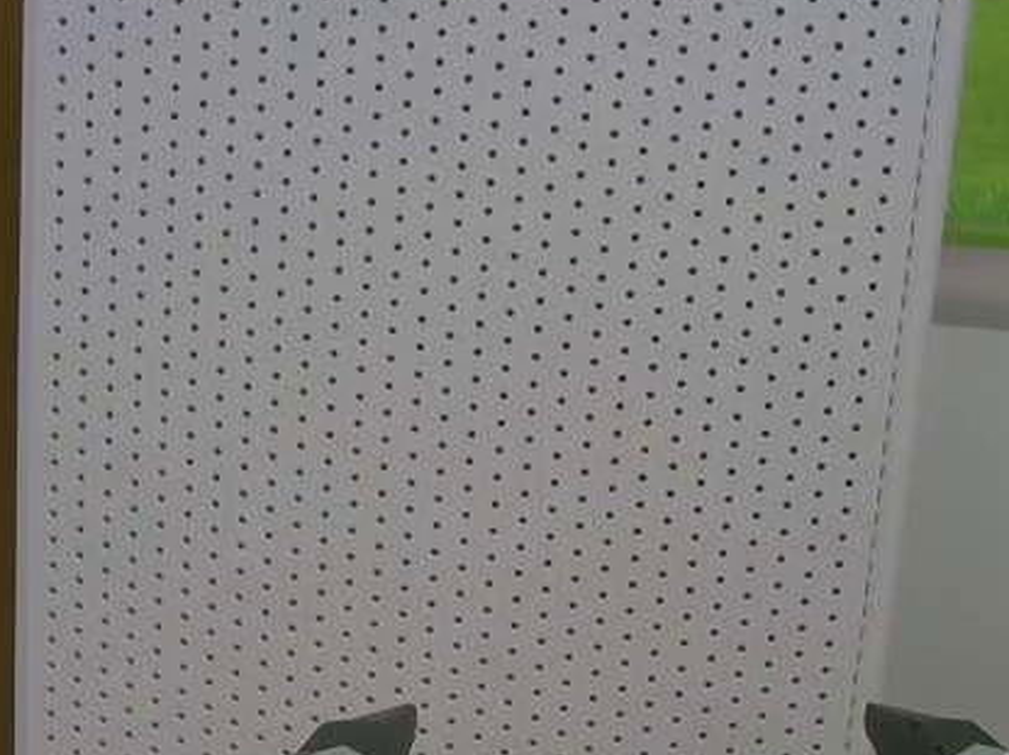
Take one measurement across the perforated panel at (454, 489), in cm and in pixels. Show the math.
Real span ≈ 51.9 cm
Opposite edges: (23, 489), (888, 489)
Span in pixels = 888 − 23 = 865 px
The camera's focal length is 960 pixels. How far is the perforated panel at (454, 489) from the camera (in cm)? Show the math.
Distance from the camera = focal length × real span ÷ span in pixels = 960 × 51.9 ÷ 865 = 57.6 cm
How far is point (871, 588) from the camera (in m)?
0.560
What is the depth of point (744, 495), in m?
0.552
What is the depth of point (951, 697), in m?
1.084
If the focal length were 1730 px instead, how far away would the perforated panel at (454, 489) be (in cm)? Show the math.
Distance from the camera = focal length × real span ÷ span in pixels = 1730 × 51.9 ÷ 865 = 103.8 cm
